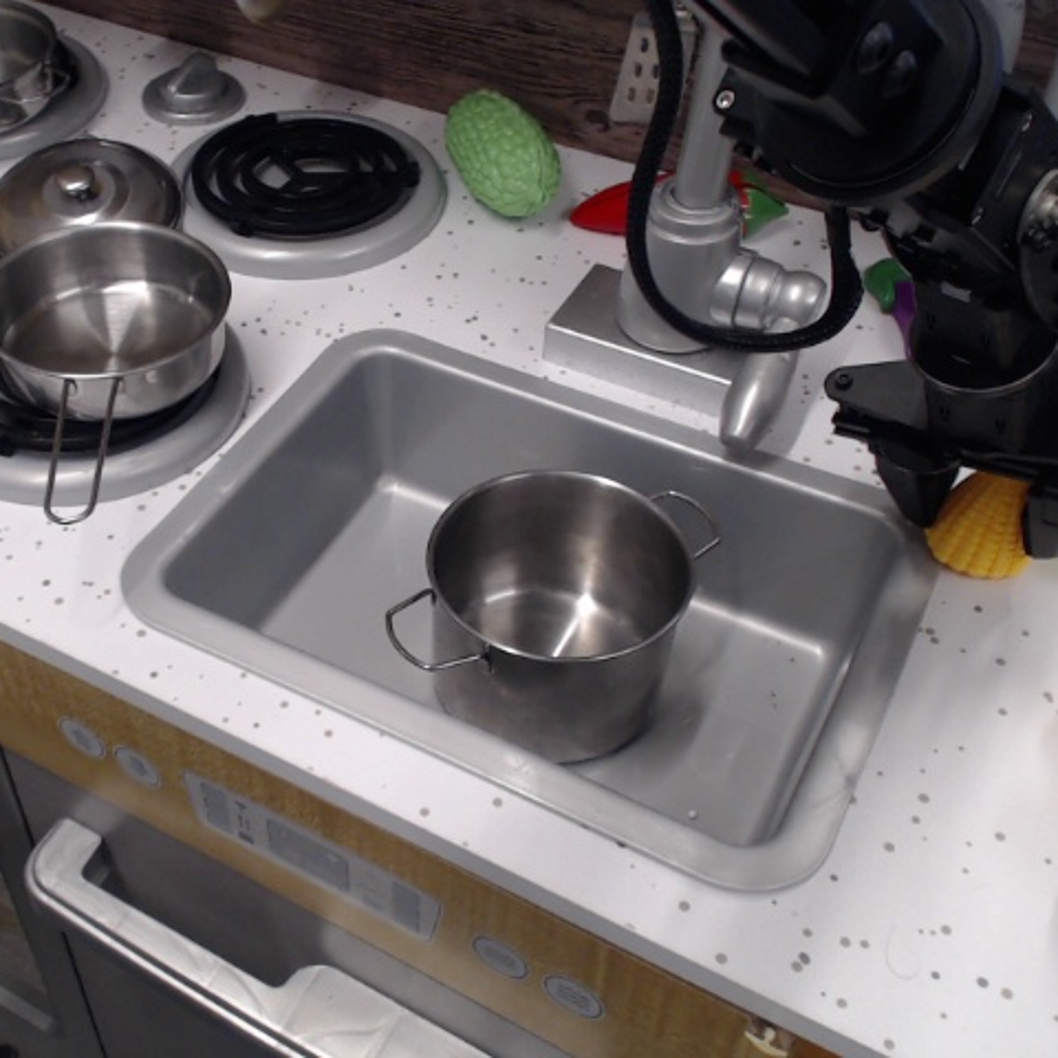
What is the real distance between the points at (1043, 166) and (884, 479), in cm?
16.2
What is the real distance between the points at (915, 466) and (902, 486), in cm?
1.5
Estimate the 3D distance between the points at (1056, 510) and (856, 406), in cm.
6.9
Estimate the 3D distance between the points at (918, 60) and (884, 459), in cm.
21.5
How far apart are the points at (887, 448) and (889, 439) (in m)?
0.003
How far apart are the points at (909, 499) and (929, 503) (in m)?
0.02
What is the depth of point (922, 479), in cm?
45.6
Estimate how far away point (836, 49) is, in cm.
23.9
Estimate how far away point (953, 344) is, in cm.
37.9
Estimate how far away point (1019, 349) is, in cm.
37.0
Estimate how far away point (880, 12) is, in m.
0.24
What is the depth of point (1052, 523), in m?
0.43
